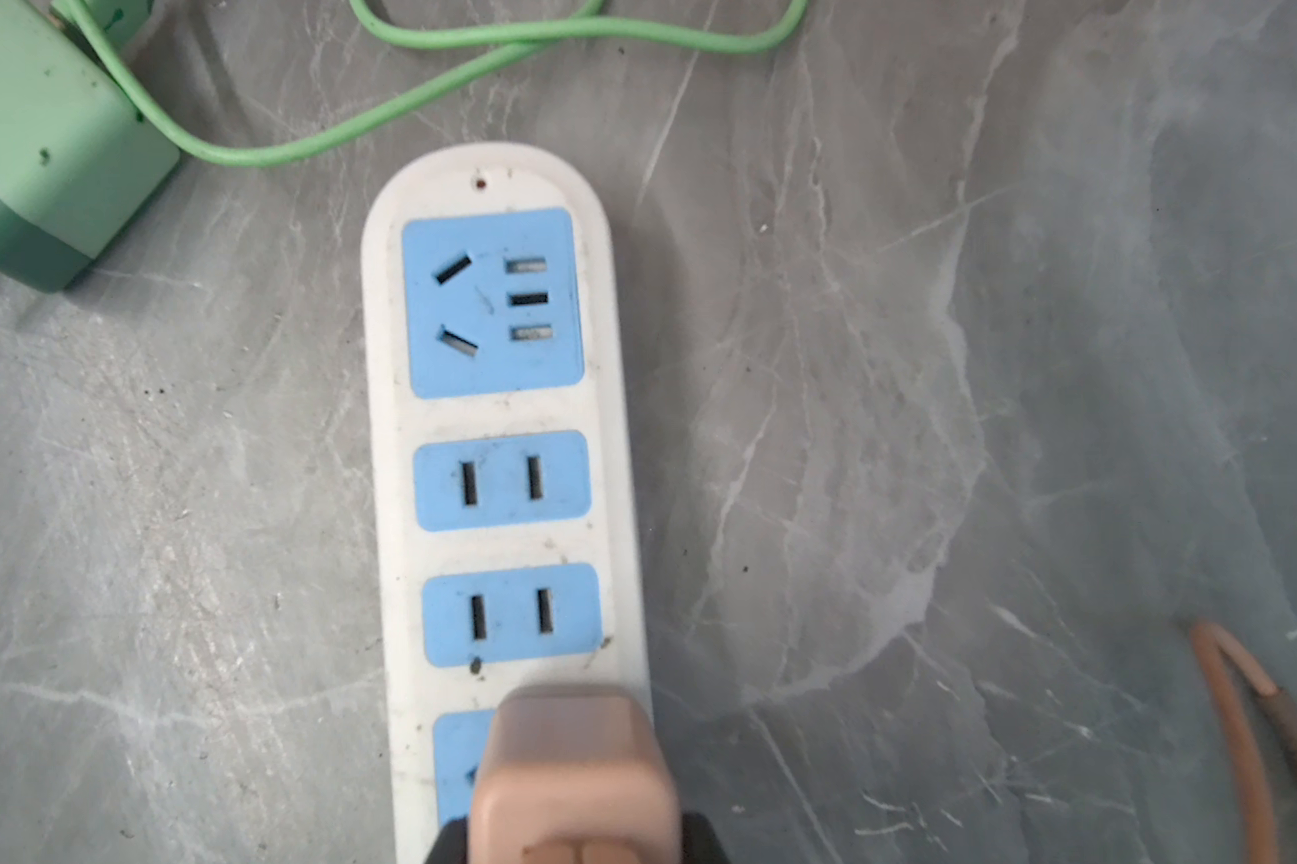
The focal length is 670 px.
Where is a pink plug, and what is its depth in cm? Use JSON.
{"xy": [576, 770], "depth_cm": 8.1}
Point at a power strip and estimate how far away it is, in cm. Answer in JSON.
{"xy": [502, 509], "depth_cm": 13.0}
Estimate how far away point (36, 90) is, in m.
0.139
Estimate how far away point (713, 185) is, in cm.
16.6
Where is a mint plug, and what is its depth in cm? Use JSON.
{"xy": [6, 136], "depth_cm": 13.7}
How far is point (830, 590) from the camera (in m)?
0.159
